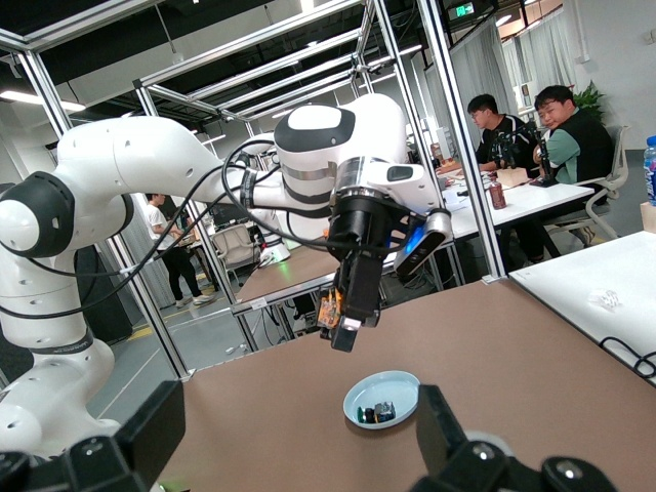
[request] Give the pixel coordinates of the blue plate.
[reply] (381, 399)
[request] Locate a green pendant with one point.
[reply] can't see any green pendant
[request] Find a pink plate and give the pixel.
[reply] pink plate not found
